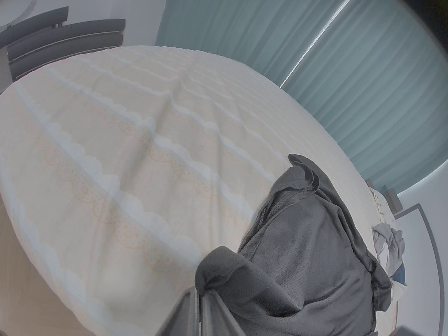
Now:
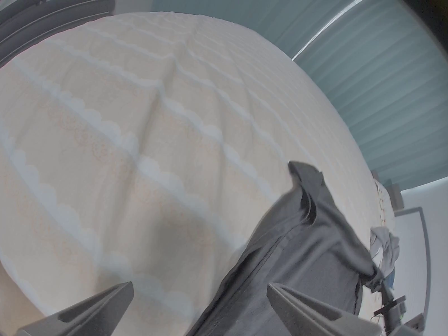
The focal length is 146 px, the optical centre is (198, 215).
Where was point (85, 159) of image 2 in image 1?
[113, 130]
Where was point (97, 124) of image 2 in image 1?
[123, 112]
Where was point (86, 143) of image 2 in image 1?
[114, 122]
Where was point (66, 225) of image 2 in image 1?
[89, 170]
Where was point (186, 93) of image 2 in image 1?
[189, 101]
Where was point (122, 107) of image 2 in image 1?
[143, 105]
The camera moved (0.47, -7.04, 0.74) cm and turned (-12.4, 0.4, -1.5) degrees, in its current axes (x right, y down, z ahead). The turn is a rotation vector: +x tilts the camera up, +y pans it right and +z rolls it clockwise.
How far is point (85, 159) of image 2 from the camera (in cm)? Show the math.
In image 1: (113, 130)
Lens distortion: too large to triangulate
Estimated depth ≈ 9.6 cm
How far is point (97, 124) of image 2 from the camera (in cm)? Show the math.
In image 1: (123, 112)
Lens distortion: too large to triangulate
Estimated depth ≈ 10.2 cm
